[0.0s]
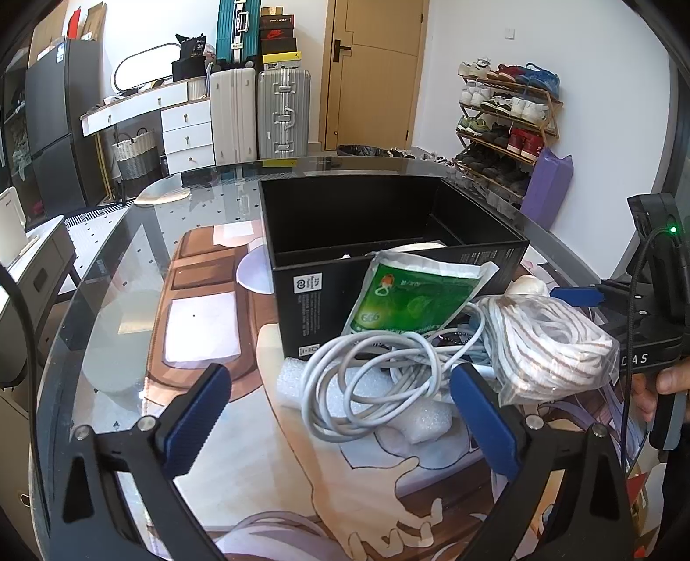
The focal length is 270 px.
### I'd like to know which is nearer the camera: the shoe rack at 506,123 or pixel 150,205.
Pixel 150,205.

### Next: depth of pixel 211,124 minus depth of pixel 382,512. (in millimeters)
1278mm.

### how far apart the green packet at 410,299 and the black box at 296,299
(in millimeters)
52mm.

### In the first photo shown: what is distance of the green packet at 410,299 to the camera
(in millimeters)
119mm.

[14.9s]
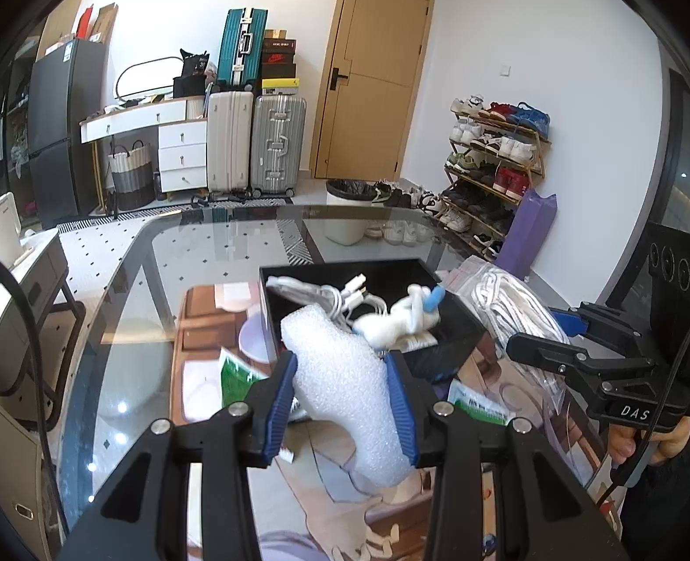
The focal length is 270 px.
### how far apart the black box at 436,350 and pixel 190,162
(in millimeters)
1872mm.

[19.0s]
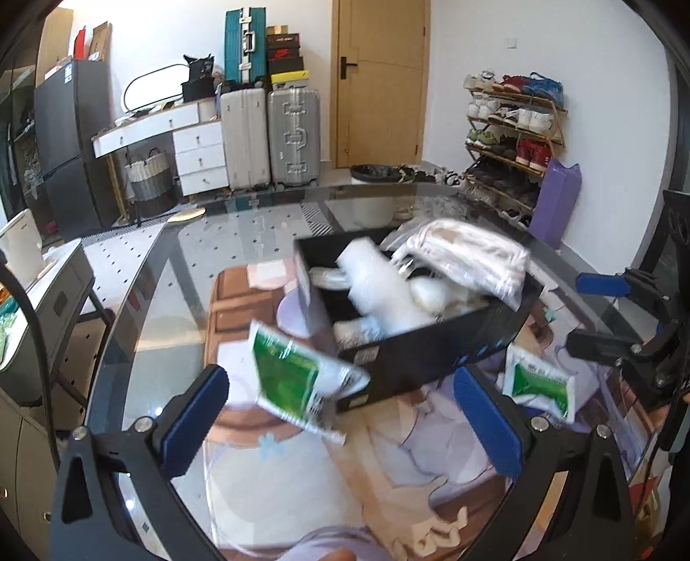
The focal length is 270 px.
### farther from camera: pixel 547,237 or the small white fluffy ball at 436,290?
Pixel 547,237.

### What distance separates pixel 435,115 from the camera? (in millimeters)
2078mm.

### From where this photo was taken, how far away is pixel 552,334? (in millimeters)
228mm.

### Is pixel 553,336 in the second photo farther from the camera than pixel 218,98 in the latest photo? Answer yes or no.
No.

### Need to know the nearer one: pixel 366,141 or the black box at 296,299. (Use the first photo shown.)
The black box at 296,299.

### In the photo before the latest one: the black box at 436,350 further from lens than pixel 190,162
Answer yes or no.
No.

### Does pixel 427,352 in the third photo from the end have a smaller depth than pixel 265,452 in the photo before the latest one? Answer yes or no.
No.

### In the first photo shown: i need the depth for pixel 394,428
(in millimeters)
129mm.

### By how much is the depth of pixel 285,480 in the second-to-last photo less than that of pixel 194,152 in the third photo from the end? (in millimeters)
1302mm.

